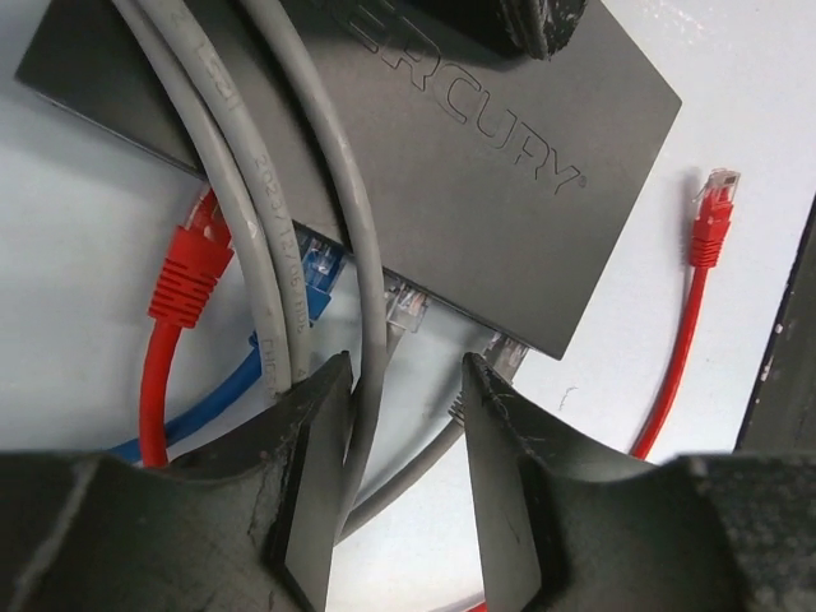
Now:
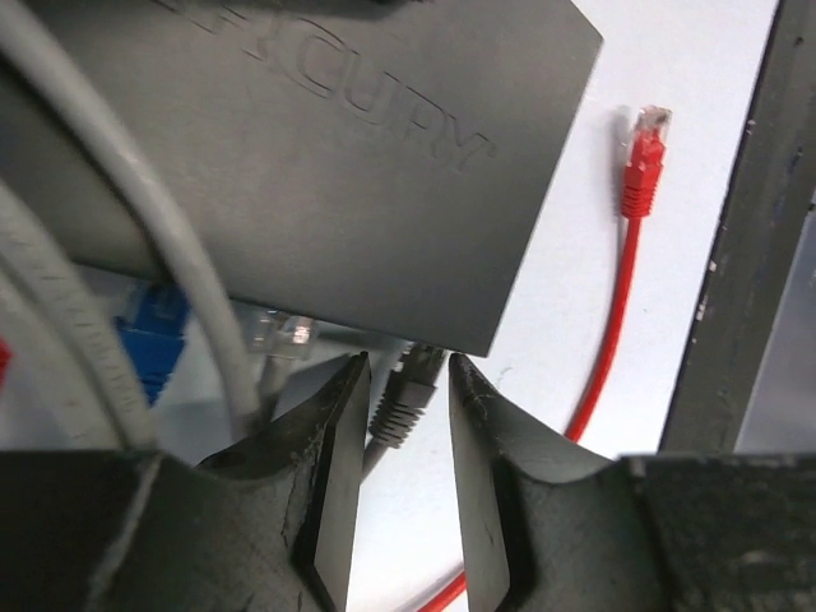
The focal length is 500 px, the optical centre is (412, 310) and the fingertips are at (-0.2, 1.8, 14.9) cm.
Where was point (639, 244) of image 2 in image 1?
[704, 292]
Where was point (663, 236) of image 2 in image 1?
[729, 290]
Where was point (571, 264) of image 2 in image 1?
[639, 301]
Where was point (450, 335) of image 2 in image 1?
[533, 333]
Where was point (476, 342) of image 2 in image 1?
[554, 343]
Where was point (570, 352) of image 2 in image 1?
[633, 385]
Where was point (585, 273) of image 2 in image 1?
[652, 312]
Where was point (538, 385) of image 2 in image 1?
[601, 411]
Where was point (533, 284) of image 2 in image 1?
[603, 313]
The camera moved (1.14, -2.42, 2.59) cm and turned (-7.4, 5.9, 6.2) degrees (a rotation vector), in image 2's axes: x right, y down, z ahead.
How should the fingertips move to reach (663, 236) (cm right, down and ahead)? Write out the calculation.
In image 1: (729, 290)
Lens distortion: small
Without the rotation = (729, 290) rotated by (7.4, -5.9, -6.2) degrees = (659, 197)
Disparity in y = 197 - 236 = -39 px
Pixels from centre = 197 - 310 = -113 px
Depth = (focal length * move down - pixels from centre * move ahead) / disparity = (500 * (-2.42) - (-113) * 2.59) / (-39) = (-1210 - (-292.67)) / (-39) = -917.33 / (-39) = 23.5 cm
Right of the camera = (x - centre x) * depth / focal length = (663 - 412) * 23.5 / 500 = 11.8 cm
Down from the camera = (y - centre y) * depth / focal length = (236 - 310) * 23.5 / 500 = -3.5 cm
Offset = (right, down, depth) - fingertips = (11.8, -3.5, 23.5) - (-0.2, 1.8, 14.9) = (12.0, -5.3, 8.6) cm
Between the fingers? no
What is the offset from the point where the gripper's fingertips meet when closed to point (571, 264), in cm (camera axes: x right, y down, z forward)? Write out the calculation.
In image 1: (639, 301)
Lens distortion: small
Without the rotation = (639, 301) rotated by (7.4, -5.9, -6.2) degrees = (576, 216)
Disparity in y = 216 - 264 = -48 px
Pixels from centre = 216 - 310 = -94 px
Depth = (focal length * move down - pixels from centre * move ahead) / disparity = (500 * (-2.42) - (-94) * 2.59) / (-48) = (-1210 - (-243.46)) / (-48) = -966.54 / (-48) = 20.1 cm
Right of the camera = (x - centre x) * depth / focal length = (571 - 412) * 20.1 / 500 = 6.4 cm
Down from the camera = (y - centre y) * depth / focal length = (264 - 310) * 20.1 / 500 = -1.8 cm
Offset = (right, down, depth) - fingertips = (6.4, -1.8, 20.1) - (-0.2, 1.8, 14.9) = (6.6, -3.6, 5.2) cm
Between the fingers? no
